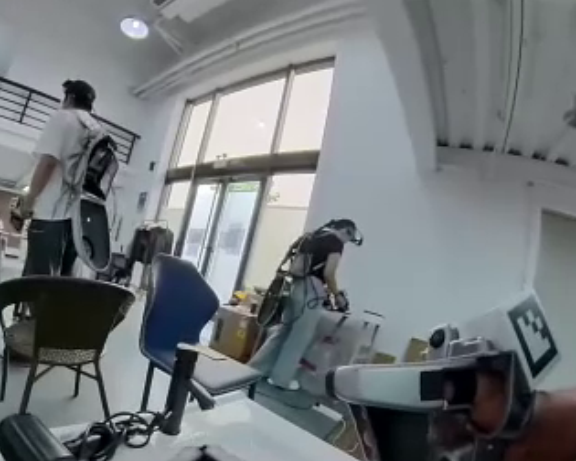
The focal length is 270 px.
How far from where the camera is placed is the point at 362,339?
7.912 feet

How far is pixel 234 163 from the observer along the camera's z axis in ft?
14.97

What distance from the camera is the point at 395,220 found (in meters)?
3.02

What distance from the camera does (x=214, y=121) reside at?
525.8 cm

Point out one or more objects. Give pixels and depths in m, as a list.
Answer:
- black hair dryer (37,449): 0.157 m

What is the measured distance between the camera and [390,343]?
8.762ft

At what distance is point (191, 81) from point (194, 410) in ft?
20.25

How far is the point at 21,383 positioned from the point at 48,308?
826 mm

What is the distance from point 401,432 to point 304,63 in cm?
528.2

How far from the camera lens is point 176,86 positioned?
550.9 centimetres

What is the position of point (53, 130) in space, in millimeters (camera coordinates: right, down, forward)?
(-1169, -619, 1144)

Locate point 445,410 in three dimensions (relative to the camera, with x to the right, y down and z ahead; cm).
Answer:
(10.6, 10.2, 14.9)

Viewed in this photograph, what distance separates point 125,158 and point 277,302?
517.7 centimetres

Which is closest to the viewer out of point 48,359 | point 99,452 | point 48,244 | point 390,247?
point 99,452

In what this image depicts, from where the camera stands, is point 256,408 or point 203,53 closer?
point 256,408

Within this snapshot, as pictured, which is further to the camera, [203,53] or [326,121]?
[203,53]

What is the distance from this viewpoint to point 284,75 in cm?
471.7

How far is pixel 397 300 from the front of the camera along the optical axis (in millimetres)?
2778
